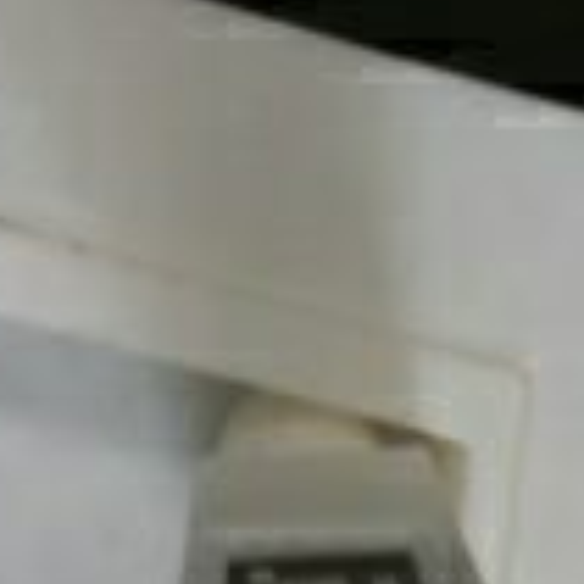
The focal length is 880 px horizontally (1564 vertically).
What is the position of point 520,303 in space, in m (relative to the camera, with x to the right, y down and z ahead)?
(0.031, 0.001, 0.119)

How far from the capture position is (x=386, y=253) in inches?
4.60

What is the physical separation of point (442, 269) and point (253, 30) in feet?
0.10

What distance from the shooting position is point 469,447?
11.9 cm

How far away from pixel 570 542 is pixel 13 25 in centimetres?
8.4

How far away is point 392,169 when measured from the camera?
0.380 ft

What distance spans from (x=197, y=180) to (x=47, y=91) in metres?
0.02

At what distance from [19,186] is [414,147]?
51mm

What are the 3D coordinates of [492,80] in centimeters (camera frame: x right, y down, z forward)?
(3.2, -1.9, 14.4)

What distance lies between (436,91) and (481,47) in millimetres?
31

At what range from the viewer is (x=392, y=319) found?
118mm

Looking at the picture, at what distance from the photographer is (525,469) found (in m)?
0.12

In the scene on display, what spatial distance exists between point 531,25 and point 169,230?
0.212 ft

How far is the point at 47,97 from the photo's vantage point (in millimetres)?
112

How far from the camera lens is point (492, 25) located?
0.14 m

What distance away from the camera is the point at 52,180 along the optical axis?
0.371 feet

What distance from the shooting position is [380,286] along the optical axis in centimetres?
11.7

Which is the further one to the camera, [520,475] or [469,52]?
[469,52]

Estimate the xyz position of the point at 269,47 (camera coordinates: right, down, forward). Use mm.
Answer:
(-3, -18, 113)

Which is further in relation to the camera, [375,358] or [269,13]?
[269,13]

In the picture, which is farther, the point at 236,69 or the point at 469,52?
the point at 469,52
